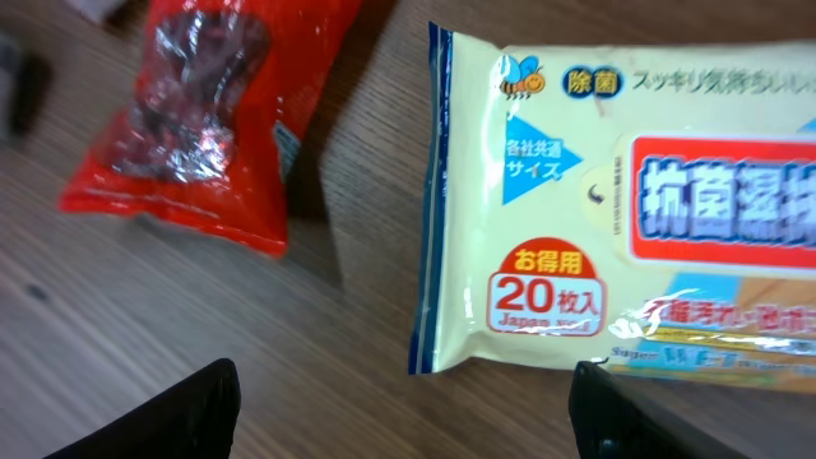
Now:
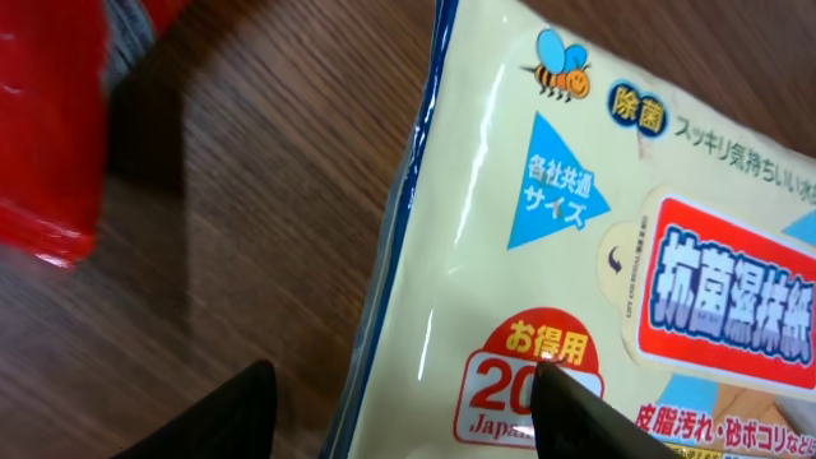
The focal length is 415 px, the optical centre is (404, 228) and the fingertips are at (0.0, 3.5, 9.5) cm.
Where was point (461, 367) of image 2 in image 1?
[484, 285]
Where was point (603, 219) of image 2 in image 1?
[578, 168]
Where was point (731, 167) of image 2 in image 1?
[707, 94]
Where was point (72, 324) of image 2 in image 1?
[292, 294]
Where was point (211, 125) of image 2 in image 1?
[335, 178]
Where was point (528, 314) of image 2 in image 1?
[527, 244]
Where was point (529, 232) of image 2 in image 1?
[516, 191]
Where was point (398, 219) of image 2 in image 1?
[436, 204]
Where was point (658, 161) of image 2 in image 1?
[620, 113]
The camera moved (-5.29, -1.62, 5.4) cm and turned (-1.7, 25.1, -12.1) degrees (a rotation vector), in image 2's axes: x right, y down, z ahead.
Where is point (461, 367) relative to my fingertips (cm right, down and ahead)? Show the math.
Match in image 1: (484, 285)
Lens distortion: small
Corrected for the turn = (484, 285) rotated by (1.7, -25.1, 12.1) degrees = (288, 269)
Shift in x = 288 - 461 = -173 px
Pixels from centre = 288 - 404 = -116 px
Depth = (focal length * move right - pixels from centre * move ahead) / shift = (415 * (-5.29) - (-116) * 5.4) / (-173) = (-2195.35 - (-626.4)) / (-173) = -1568.95 / (-173) = 9.1 cm
Right of the camera = (x - centre x) * depth / focal length = (461 - 404) * 9.1 / 415 = 1.2 cm
Down from the camera = (y - centre y) * depth / focal length = (367 - 228) * 9.1 / 415 = 3.0 cm
Offset = (right, down, depth) - fingertips = (1.2, 3.0, 9.1) - (0.0, 3.5, 9.5) = (1.2, -0.5, -0.4) cm
Would closing now pinch that exact spot? yes
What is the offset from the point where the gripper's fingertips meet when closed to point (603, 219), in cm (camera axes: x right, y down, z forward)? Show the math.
Match in image 1: (578, 168)
Lens distortion: small
Corrected for the turn = (578, 168) rotated by (1.7, -25.1, 12.1) degrees = (398, 177)
Shift in x = 398 - 603 = -205 px
Pixels from centre = 398 - 404 = -6 px
Depth = (focal length * move right - pixels from centre * move ahead) / shift = (415 * (-5.29) - (-6) * 5.4) / (-205) = (-2195.35 - (-32.4)) / (-205) = -2162.95 / (-205) = 10.6 cm
Right of the camera = (x - centre x) * depth / focal length = (603 - 404) * 10.6 / 415 = 5.1 cm
Down from the camera = (y - centre y) * depth / focal length = (219 - 228) * 10.6 / 415 = -0.2 cm
Offset = (right, down, depth) - fingertips = (5.1, -0.2, 10.6) - (0.0, 3.5, 9.5) = (5.1, -3.7, 1.1) cm
Would closing now pinch that exact spot? no
